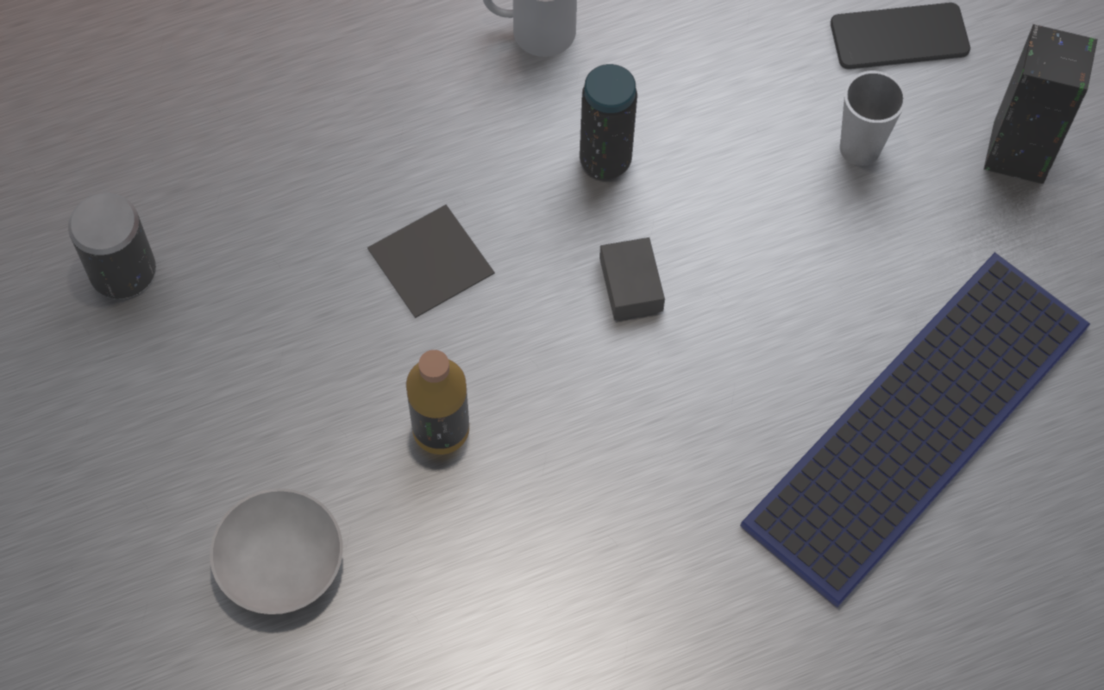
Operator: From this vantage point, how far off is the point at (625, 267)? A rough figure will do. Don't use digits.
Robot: two hundred seven centimetres
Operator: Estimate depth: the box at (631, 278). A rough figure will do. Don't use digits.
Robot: two hundred seven centimetres
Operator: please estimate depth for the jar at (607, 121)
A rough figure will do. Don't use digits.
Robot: two hundred four centimetres
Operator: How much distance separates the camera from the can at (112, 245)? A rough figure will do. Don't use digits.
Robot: one hundred ninety-nine centimetres
